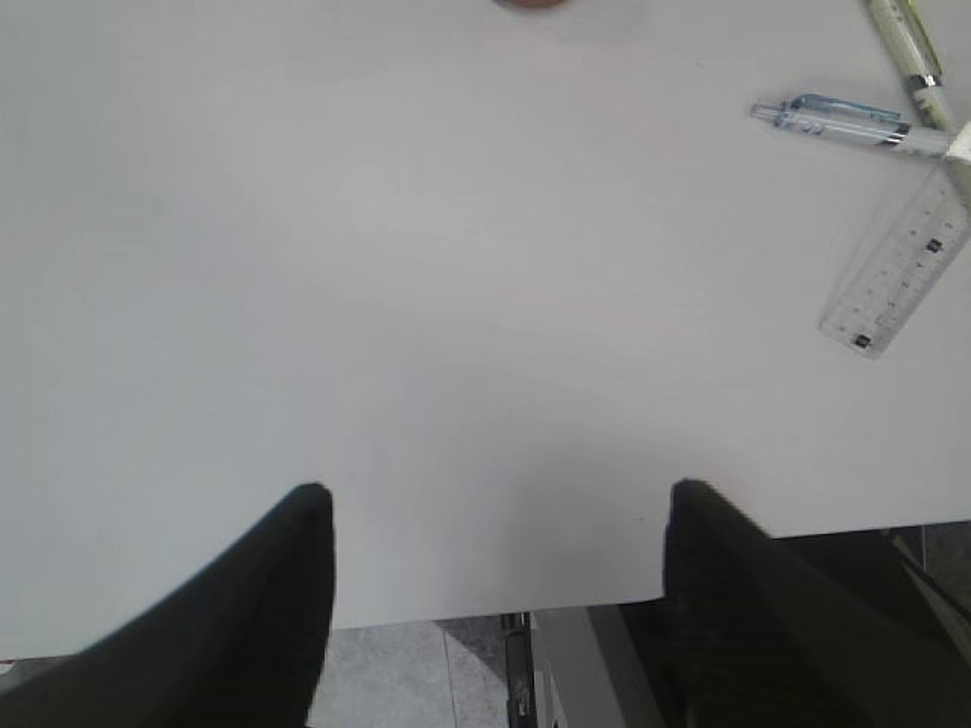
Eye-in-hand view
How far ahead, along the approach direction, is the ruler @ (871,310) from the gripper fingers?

about 8.7 inches

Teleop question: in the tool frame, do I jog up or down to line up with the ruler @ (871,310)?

down

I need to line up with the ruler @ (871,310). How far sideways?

right by 6.7 inches

